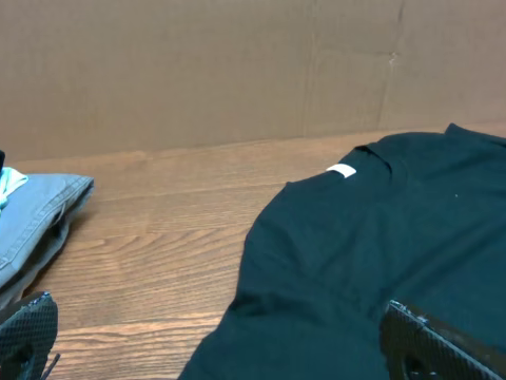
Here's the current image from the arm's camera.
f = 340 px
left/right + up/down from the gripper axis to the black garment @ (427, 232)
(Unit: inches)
Shift 8.8in to the right and 5.2in down.

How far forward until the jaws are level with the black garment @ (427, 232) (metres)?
0.243m or so.

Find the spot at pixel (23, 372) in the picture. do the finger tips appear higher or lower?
The finger tips are higher in the picture.

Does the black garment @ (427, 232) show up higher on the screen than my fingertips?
Yes.

